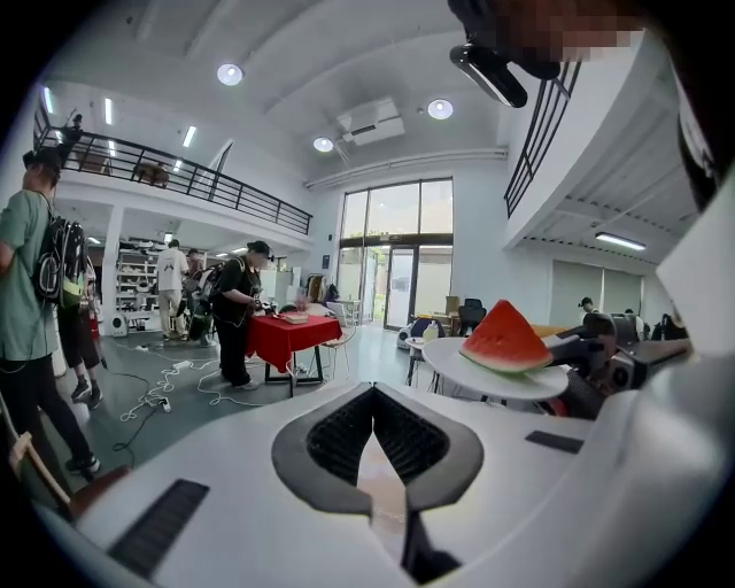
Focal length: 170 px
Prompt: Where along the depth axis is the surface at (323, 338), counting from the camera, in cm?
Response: 168.8 centimeters

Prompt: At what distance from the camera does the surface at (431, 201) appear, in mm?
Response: 4310 millimeters

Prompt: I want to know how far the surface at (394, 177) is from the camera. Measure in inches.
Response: 178.0 inches

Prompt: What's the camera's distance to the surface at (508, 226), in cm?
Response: 296.2 centimeters

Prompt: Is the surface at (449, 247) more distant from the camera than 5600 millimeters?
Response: no

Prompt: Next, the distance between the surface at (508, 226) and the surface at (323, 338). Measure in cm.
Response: 404.7 centimeters

